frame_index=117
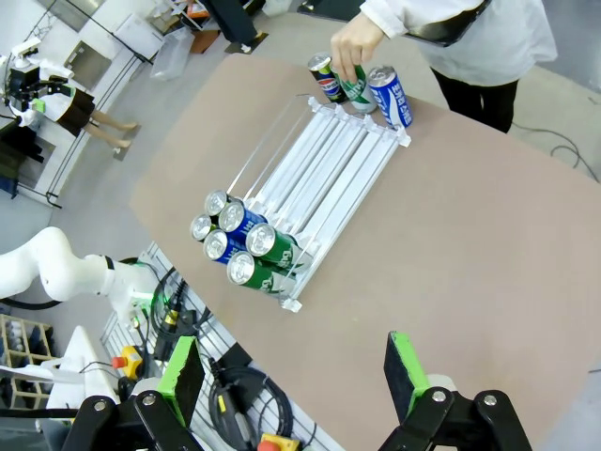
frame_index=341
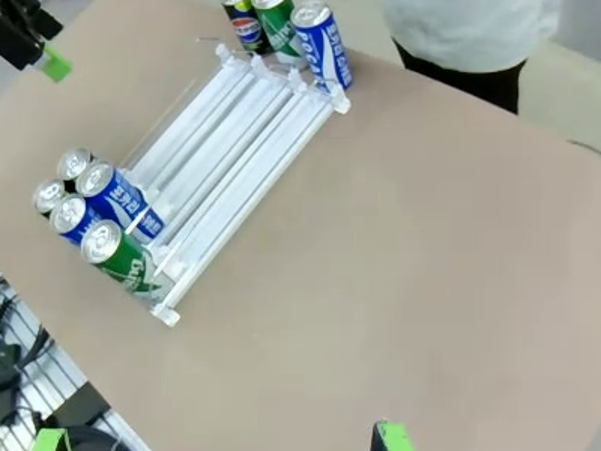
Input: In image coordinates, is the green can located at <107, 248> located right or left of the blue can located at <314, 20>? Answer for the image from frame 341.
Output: left
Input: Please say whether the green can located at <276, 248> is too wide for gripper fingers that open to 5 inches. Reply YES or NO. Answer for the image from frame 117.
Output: NO
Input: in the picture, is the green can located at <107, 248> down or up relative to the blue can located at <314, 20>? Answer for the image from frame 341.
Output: down
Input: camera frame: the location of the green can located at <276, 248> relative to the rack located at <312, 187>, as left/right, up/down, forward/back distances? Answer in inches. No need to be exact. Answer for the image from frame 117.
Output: left: 2 inches, down: 4 inches, back: 6 inches
